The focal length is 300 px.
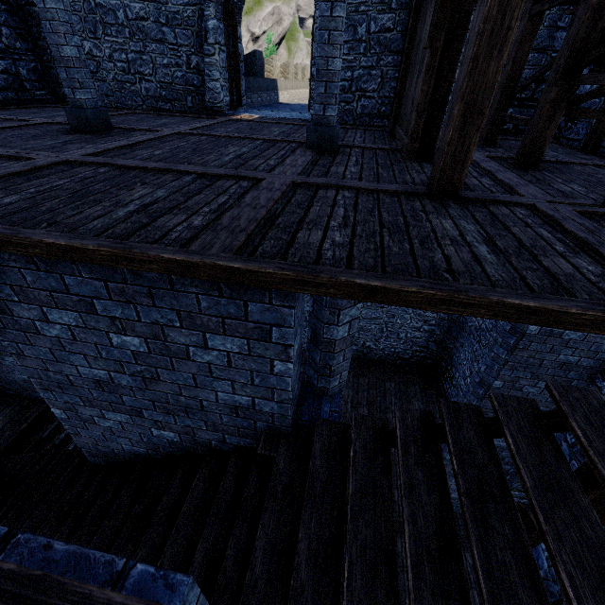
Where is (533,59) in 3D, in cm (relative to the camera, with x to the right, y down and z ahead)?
(601, -632, 786)

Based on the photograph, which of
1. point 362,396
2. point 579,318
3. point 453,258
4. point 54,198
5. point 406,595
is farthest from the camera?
point 362,396

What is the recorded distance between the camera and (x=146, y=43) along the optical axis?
30.0ft

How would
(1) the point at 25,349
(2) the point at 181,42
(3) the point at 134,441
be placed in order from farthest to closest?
(2) the point at 181,42 → (3) the point at 134,441 → (1) the point at 25,349

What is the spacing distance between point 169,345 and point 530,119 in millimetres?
6255

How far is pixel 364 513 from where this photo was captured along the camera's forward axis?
2217 mm

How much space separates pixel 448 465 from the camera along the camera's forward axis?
8320 mm

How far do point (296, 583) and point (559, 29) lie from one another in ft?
39.5

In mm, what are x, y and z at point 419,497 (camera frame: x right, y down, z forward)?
(816, 1365, 2115)

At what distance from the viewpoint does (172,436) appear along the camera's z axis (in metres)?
3.57

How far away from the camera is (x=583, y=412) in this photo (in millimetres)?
2059

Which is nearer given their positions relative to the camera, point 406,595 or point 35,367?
point 35,367

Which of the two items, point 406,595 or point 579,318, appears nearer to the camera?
point 579,318

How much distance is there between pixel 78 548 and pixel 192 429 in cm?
270

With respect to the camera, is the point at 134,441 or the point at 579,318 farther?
the point at 134,441

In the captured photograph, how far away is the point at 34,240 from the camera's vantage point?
2.10 metres

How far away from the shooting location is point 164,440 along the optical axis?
12.0 feet

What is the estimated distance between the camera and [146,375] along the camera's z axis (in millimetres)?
2949

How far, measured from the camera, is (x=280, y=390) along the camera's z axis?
272cm

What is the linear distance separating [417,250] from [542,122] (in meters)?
4.33

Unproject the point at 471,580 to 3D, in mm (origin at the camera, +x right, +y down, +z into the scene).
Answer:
(4672, 7708, 8375)

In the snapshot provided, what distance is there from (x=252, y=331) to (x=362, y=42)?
31.6 feet

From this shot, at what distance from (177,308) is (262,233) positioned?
891 mm
